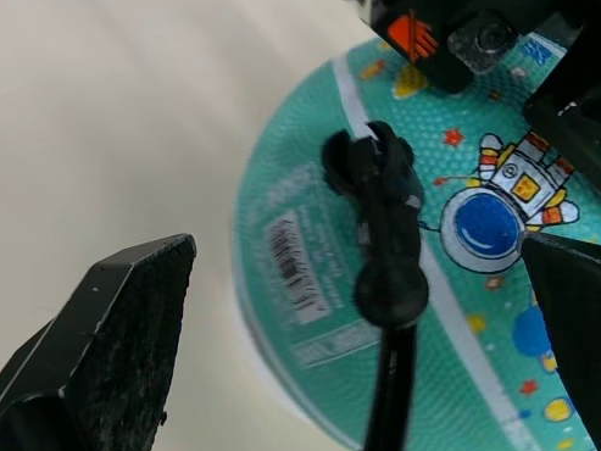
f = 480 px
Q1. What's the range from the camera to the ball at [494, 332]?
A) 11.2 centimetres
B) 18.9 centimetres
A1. A

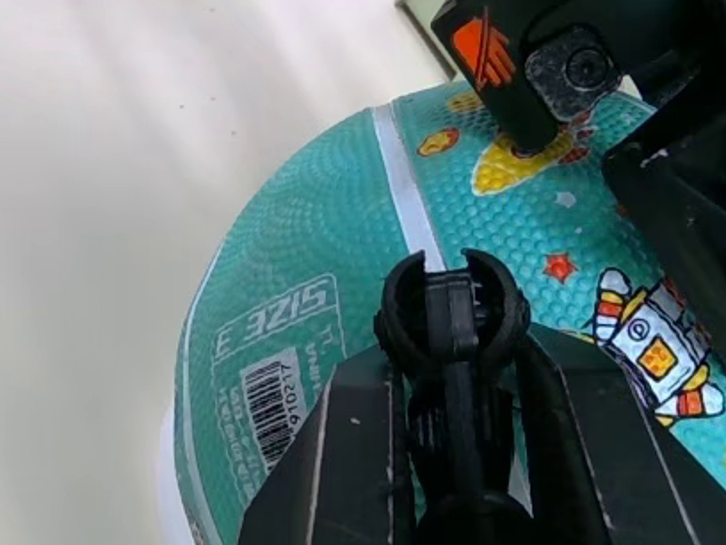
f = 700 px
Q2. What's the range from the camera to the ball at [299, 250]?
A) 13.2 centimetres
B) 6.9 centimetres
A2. A

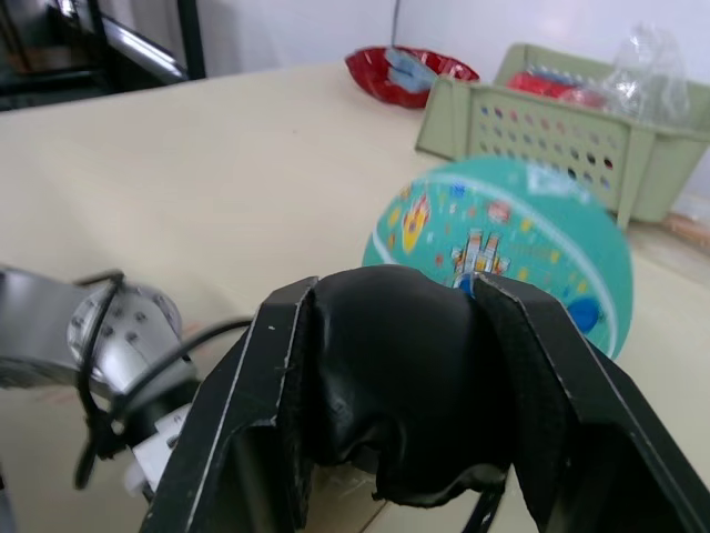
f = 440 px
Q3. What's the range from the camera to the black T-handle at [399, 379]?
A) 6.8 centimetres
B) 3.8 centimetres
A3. A

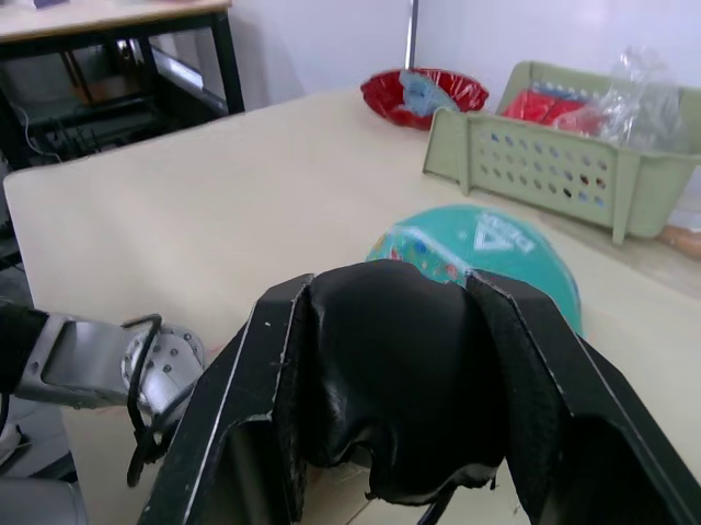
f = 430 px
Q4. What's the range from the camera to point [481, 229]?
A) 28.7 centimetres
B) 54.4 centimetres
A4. A

